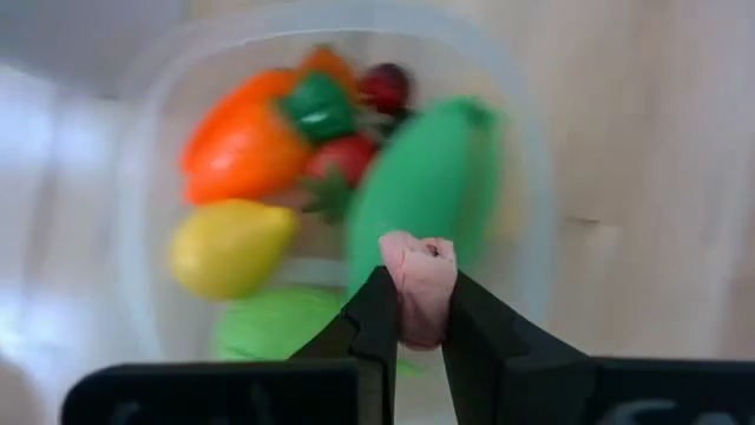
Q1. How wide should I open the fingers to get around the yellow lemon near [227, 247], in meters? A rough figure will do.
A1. 0.06m

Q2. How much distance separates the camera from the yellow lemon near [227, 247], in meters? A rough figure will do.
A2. 0.18m

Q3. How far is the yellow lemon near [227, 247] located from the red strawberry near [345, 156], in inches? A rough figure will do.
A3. 3in

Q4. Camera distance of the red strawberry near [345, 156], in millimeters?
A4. 192mm

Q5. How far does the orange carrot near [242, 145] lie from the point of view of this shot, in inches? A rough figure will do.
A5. 7in

